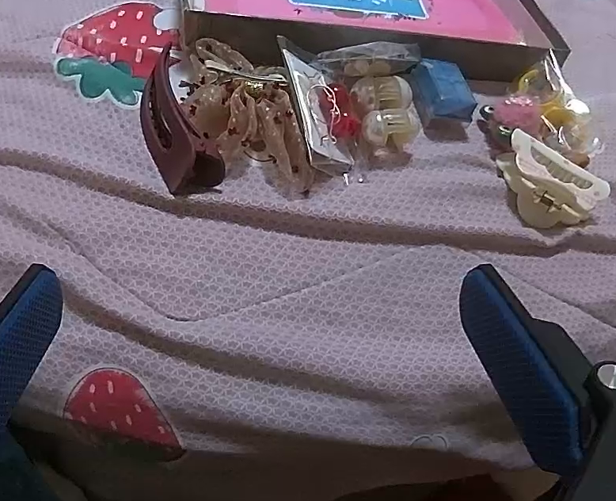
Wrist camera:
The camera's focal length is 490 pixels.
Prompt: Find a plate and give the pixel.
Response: Not visible.

Prompt: Point to the brown dotted scrunchie, then give the depth in inches.
Response: (249, 108), 10 inches

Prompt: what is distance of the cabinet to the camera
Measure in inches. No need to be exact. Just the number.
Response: Can't see any cabinet.

Prompt: Does this frame include the small blue box? Answer yes or no.
Response: Yes.

